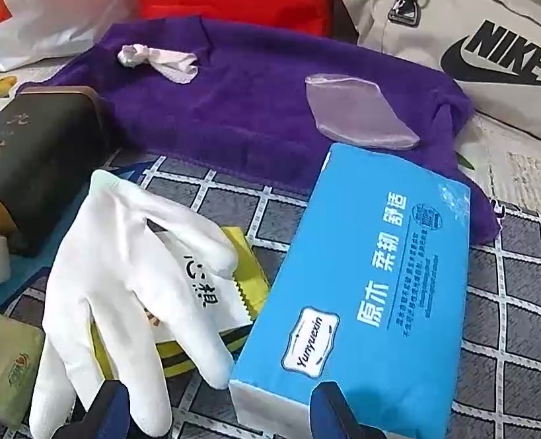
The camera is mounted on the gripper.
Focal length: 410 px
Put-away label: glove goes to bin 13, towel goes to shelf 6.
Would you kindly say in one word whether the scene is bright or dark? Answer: Bright
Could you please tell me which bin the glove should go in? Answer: The glove should go in bin 13.
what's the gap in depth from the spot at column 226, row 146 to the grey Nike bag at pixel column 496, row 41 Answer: 64 millimeters.
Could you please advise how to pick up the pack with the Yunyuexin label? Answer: Please grip it gently by its sides so that the soft-looking pack isn't crushed or torn.
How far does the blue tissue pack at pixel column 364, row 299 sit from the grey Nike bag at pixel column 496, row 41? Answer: 343 millimeters.
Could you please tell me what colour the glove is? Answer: The glove is white.
